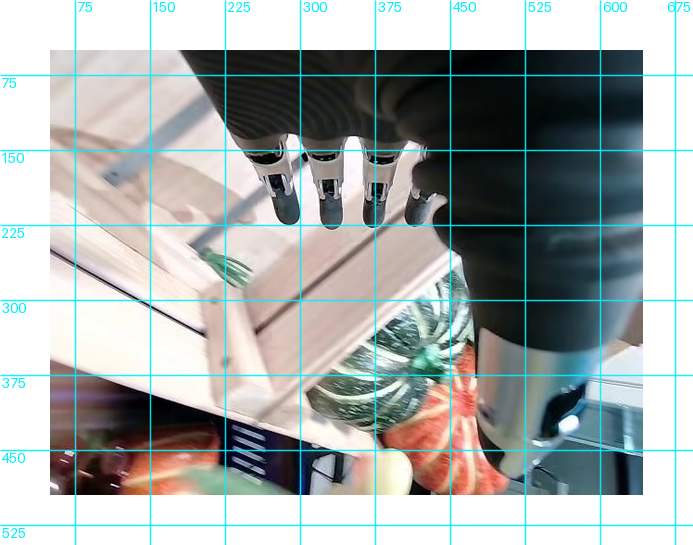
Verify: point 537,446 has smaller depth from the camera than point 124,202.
Yep.
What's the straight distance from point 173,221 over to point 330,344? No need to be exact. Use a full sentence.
A straight line from point 173,221 to point 330,344 would be 16 centimeters long.
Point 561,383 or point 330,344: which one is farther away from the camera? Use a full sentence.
Measured from the camera, the farther of point 561,383 and point 330,344 is point 330,344.
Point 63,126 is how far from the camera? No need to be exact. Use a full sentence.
In this image, the depth of point 63,126 is roughly 18 centimeters.
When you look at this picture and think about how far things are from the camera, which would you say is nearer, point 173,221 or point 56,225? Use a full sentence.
Comparing point 173,221 with point 56,225, the nearer to the camera is point 56,225.
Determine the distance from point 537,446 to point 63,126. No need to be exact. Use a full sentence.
distance from point 537,446 to point 63,126 is roughly 28 centimeters
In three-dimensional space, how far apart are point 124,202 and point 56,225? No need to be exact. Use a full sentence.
The vector from point 124,202 to point 56,225 has a length of 8 centimeters.
